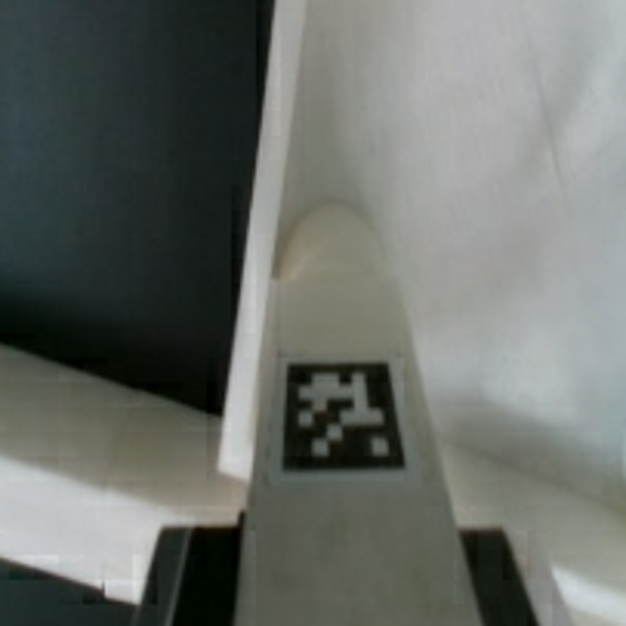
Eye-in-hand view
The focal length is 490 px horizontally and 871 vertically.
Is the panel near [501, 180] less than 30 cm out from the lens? yes
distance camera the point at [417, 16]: 12.9 cm
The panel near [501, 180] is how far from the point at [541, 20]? 2.5 cm
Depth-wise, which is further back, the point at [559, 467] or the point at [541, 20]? the point at [559, 467]
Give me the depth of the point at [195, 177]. 14.2 cm
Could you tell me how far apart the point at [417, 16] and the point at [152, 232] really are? 8.4 cm
